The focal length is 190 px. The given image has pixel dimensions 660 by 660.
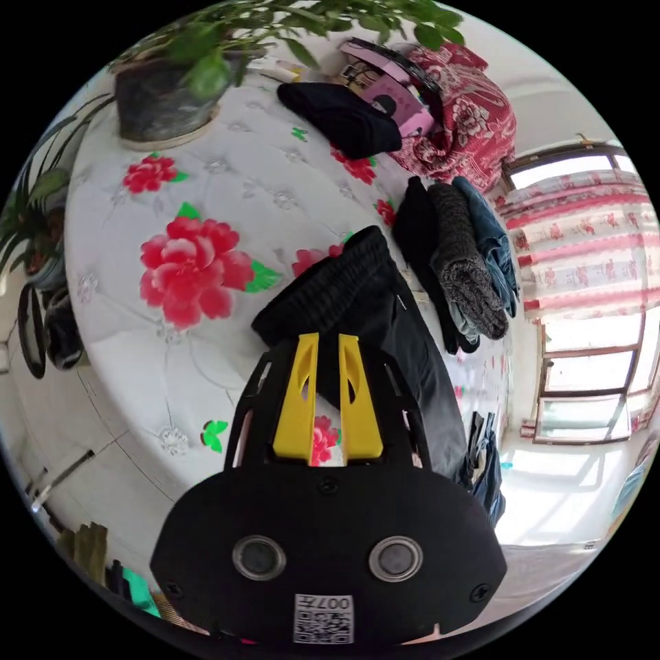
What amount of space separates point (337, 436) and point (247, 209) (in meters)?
0.368

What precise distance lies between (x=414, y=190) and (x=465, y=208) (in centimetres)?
16.4

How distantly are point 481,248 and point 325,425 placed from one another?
444 mm

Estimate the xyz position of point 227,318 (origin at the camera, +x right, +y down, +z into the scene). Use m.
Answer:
(-0.122, -0.021, 0.210)

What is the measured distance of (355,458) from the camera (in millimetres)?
61

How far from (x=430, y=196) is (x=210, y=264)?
0.554m

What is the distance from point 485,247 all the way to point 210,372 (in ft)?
1.662

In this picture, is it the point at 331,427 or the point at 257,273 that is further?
the point at 331,427

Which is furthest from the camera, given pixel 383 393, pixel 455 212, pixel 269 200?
pixel 455 212

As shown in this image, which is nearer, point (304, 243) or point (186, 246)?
point (186, 246)

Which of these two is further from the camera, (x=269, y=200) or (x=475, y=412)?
(x=475, y=412)

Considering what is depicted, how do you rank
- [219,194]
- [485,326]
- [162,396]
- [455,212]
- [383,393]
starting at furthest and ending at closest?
[485,326] → [455,212] → [219,194] → [162,396] → [383,393]

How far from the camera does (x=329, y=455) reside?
27.4 cm

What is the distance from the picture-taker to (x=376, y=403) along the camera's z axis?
0.256ft

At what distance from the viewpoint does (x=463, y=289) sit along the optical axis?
379 millimetres

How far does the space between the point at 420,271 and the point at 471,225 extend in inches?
6.64

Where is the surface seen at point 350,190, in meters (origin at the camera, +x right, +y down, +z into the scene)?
(0.042, -0.312, 0.345)

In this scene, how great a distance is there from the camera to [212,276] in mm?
200

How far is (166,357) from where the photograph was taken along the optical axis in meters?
0.163

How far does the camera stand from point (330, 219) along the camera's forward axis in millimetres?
306

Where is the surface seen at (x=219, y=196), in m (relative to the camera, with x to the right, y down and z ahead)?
(-0.157, -0.196, 0.202)

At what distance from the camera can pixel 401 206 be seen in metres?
0.382

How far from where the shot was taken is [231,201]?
0.697 ft
